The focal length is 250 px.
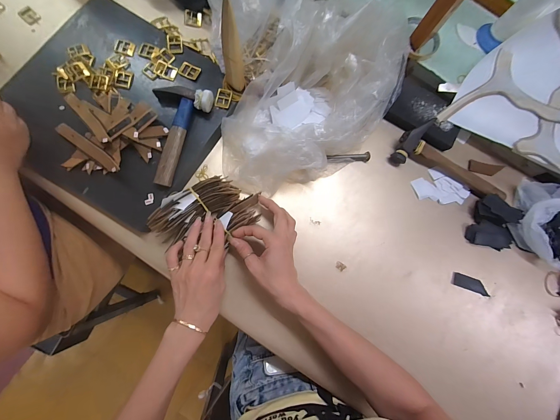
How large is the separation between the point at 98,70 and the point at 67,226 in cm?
28.0

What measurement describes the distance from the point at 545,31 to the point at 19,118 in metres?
0.896

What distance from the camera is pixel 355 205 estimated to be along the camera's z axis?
445 mm

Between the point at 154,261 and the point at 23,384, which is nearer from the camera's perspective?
the point at 154,261

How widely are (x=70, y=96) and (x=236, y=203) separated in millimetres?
308

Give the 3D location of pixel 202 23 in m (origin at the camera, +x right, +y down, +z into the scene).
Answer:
(-0.144, -0.346, 0.463)

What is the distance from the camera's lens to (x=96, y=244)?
19.16 inches

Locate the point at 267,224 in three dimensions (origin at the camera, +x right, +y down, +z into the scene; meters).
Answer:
(-0.020, 0.024, 0.420)

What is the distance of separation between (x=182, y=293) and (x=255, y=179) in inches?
7.62

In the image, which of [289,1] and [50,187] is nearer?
[289,1]

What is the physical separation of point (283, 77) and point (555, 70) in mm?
530

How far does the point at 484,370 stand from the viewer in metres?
0.417

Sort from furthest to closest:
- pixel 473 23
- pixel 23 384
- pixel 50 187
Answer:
pixel 23 384 > pixel 473 23 > pixel 50 187

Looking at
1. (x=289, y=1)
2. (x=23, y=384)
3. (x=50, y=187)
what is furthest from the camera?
(x=23, y=384)

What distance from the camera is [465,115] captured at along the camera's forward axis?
458 millimetres

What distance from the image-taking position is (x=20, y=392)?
92.0 centimetres

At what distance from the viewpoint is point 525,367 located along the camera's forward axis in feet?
1.383

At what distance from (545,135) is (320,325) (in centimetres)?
53.9

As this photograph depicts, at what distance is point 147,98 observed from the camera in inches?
16.04

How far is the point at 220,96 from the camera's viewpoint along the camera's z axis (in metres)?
0.418

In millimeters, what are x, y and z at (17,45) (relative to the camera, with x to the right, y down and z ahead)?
(-435, -273, 414)

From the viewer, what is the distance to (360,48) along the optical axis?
389 mm
